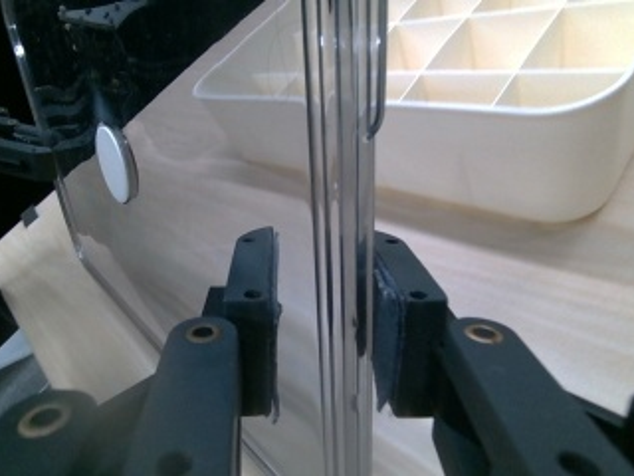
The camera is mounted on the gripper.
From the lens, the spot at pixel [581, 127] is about 17.5 centimetres away.
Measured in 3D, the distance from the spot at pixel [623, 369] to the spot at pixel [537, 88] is 14.4 centimetres.
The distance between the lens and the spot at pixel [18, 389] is 124.1 centimetres.
